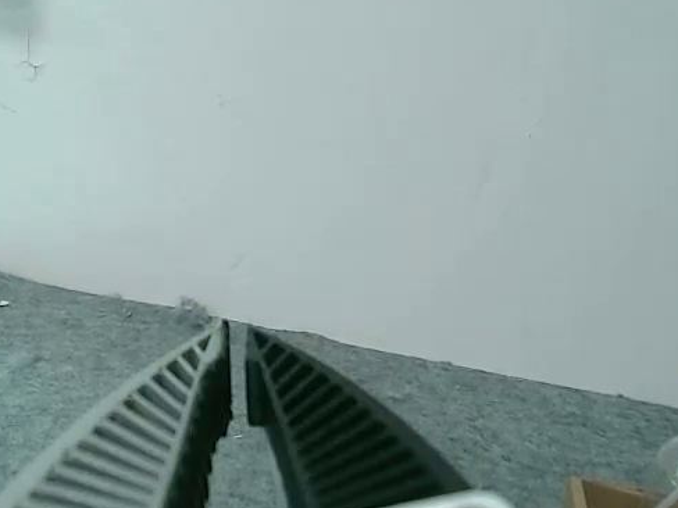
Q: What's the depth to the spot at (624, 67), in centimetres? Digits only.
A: 41.5
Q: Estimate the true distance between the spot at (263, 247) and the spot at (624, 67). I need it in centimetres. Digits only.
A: 28.1
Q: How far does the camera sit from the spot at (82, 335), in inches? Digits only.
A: 18.3
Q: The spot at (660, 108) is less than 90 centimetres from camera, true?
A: Yes.
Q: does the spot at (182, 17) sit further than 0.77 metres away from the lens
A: No.
